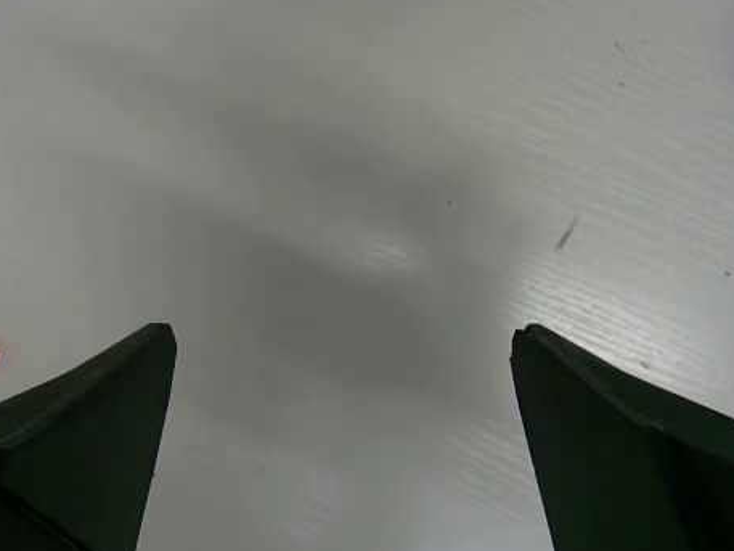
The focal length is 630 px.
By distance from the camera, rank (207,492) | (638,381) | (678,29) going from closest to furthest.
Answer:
(638,381) < (678,29) < (207,492)

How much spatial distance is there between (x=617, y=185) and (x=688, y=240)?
0.109ft

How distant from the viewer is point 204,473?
0.26 m

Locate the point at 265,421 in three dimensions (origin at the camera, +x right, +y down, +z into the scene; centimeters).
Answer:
(-4.1, 5.9, 25.9)

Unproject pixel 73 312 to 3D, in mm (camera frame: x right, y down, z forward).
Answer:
(-124, 16, 264)

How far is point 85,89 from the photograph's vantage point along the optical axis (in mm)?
258

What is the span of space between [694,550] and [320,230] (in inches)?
7.58

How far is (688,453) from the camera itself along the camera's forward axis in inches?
3.02

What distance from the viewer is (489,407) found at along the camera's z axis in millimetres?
250

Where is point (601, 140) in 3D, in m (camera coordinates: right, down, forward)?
(0.089, -0.051, 0.239)

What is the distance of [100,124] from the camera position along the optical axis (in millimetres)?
258

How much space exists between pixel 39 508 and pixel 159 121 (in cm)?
20.0

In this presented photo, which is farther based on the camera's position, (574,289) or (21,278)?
(21,278)

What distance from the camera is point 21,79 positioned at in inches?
10.26

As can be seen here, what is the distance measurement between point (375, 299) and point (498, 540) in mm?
106

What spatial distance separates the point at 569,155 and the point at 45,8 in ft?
0.74

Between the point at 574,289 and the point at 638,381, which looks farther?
the point at 574,289

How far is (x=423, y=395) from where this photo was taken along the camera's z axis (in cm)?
25.2

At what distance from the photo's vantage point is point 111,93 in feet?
0.84

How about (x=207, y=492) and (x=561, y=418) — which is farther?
(x=207, y=492)

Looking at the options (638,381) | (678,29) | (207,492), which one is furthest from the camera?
(207,492)

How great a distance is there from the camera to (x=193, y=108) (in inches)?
10.01

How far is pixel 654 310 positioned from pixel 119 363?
0.20 meters
